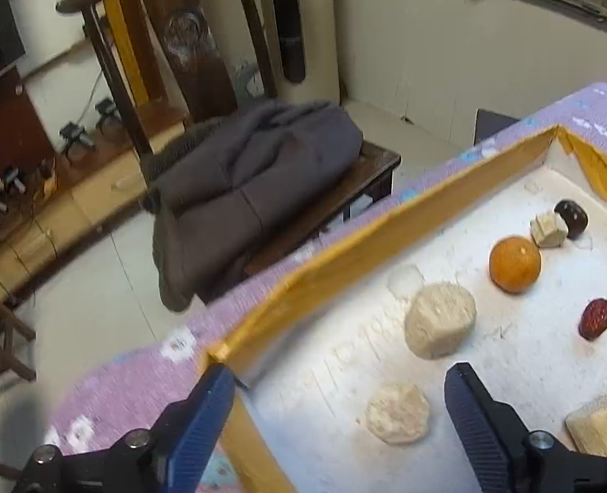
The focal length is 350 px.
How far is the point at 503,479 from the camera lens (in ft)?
0.181

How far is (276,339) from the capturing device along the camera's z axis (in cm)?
16.0

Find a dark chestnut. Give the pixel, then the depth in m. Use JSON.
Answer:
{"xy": [571, 216], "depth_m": 0.188}

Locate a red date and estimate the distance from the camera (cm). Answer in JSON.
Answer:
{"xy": [595, 318], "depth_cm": 14.4}

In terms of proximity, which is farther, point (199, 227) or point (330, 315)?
point (199, 227)

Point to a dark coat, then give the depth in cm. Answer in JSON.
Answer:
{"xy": [252, 183], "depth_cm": 60.9}

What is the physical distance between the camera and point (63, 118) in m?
1.369

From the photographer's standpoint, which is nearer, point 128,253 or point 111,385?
point 111,385

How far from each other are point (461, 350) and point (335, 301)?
7.1 cm

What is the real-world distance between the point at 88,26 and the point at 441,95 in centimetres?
145.5

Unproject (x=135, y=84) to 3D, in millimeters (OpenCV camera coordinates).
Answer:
(-865, -826, 1507)

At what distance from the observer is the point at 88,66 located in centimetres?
131.9

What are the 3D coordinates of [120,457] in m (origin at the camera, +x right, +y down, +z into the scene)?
(-0.045, 0.048, 0.064)

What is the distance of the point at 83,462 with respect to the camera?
0.063m

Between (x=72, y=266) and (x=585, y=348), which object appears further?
(x=72, y=266)

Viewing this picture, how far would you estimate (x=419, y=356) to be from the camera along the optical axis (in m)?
0.159

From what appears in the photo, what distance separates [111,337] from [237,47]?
1.529 meters

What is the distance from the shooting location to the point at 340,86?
198.5cm

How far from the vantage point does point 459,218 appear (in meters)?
0.215

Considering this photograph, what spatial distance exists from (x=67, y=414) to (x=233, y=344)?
0.445 ft
